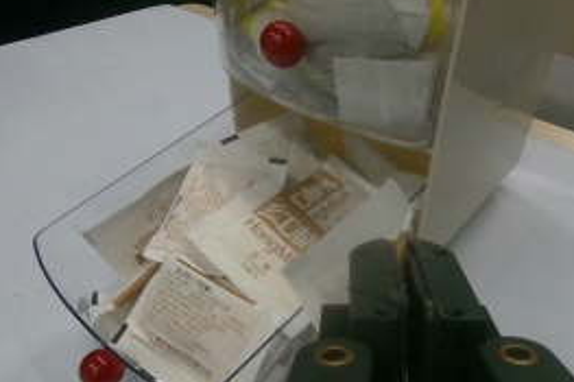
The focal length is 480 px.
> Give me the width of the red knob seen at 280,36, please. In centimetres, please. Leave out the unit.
1.7
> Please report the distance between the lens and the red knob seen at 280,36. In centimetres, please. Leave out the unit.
17.9
